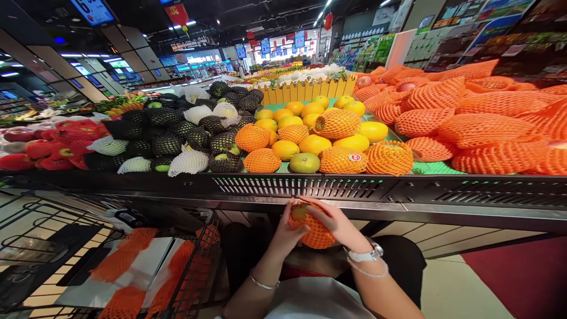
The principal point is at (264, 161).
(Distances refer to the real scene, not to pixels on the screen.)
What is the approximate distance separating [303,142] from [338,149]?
97 mm

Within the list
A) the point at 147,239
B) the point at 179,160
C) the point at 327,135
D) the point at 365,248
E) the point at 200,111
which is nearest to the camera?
the point at 365,248

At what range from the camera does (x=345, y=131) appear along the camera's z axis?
32.9cm

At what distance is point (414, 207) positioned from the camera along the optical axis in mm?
375

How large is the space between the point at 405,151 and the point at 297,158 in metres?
0.21

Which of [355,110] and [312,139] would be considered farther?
[355,110]

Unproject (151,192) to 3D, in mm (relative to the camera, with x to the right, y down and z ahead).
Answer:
(-549, 198, 679)

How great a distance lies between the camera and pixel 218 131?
464mm

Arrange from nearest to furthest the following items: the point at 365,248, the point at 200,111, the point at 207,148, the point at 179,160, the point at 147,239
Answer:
1. the point at 365,248
2. the point at 179,160
3. the point at 207,148
4. the point at 200,111
5. the point at 147,239

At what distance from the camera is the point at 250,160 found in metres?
0.36

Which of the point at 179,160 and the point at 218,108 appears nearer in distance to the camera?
the point at 179,160

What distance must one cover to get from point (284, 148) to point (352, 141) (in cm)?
17.4

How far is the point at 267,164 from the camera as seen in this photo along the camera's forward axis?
34.0 centimetres

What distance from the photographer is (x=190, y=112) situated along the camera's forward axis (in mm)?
498

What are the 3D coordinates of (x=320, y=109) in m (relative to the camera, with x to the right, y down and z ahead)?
(0.211, -0.262, 0.528)

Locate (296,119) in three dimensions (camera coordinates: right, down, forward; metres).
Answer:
(0.110, -0.195, 0.490)

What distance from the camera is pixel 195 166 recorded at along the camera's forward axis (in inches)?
14.96

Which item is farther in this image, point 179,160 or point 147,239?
point 147,239

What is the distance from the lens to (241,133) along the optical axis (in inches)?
14.36

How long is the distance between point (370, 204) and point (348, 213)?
0.234ft

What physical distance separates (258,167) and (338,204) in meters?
0.31

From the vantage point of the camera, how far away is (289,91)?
0.71 meters

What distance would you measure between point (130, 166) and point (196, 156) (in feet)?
0.73
